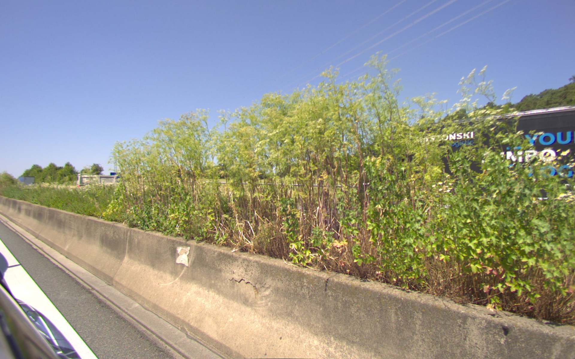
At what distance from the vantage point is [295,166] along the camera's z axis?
269cm

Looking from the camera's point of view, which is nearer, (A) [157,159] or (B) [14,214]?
(A) [157,159]

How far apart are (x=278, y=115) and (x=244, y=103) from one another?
0.55 metres

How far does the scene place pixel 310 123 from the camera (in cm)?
311

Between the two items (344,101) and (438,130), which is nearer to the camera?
(438,130)

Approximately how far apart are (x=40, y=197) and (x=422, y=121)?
439 inches

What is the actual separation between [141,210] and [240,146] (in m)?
2.59

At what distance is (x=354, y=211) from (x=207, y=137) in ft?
7.03

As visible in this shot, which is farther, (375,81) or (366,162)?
(366,162)

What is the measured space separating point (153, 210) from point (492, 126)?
4.45 metres

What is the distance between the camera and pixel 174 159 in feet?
13.9

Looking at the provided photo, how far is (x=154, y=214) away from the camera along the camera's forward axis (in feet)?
14.1

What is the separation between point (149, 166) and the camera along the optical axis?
4929mm

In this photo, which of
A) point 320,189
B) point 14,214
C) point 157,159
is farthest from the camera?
point 14,214

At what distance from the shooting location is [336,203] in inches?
116

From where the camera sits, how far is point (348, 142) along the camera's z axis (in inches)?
106

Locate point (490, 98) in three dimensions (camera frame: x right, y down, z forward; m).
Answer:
(1.50, -0.56, 2.17)

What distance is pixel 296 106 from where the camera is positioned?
366 cm

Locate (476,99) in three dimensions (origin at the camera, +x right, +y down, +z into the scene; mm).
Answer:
(1369, -542, 2115)

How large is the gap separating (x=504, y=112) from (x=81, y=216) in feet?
24.4

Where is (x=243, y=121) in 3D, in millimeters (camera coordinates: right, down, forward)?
(-525, -730, 3936)

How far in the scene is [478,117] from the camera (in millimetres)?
2223

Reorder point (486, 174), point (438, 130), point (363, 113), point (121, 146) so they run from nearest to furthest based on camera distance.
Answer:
point (486, 174) < point (438, 130) < point (363, 113) < point (121, 146)
